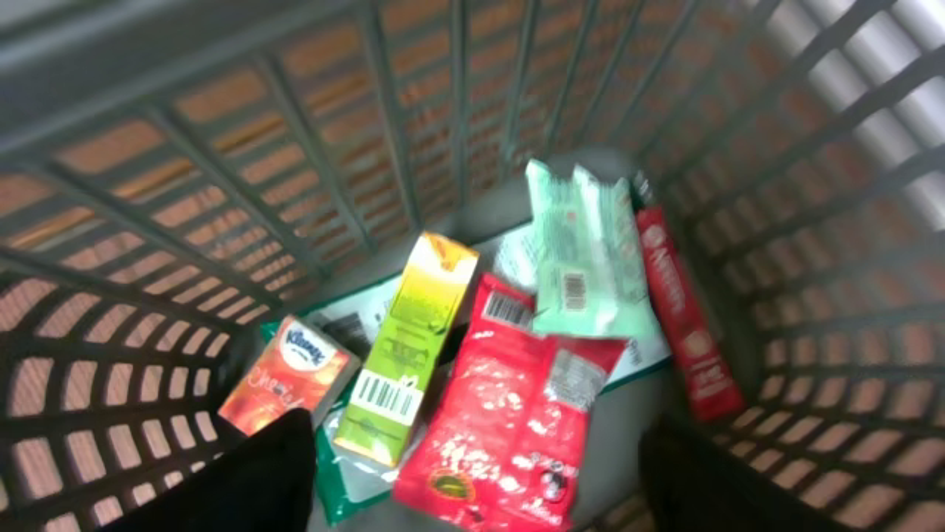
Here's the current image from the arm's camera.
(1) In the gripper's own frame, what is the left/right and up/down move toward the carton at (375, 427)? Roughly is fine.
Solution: left: 55 millimeters / down: 124 millimeters
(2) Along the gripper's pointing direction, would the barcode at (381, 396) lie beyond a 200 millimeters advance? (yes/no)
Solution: no
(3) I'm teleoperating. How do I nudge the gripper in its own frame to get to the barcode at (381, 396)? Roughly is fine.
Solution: left: 52 millimeters / down: 111 millimeters / forward: 138 millimeters
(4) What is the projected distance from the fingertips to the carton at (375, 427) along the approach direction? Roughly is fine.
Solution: roughly 128 millimeters
